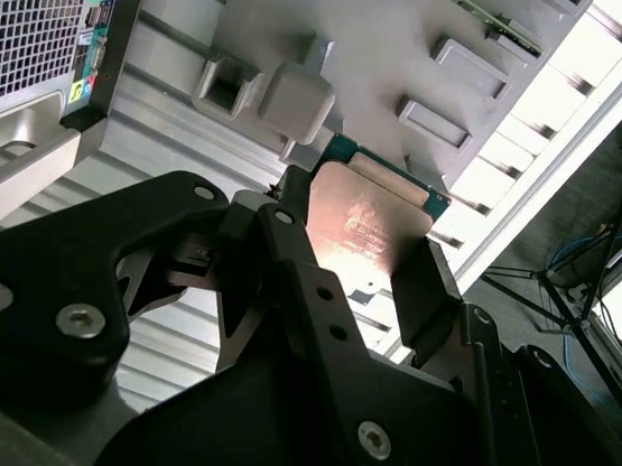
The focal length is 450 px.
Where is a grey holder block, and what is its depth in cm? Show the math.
Position in the image: (467, 66)
Edge pixels: (436, 46), (504, 92)
Size in the image = √((504 - 436)² + (92 - 46)²) = 82 px
True size ≈ 5.9 cm
Depth = focal length · true size / size in the image = 450 · 5.9 / 82 = 32.4 cm
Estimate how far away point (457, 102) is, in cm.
33.3
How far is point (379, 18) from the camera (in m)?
0.30
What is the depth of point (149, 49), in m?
0.33
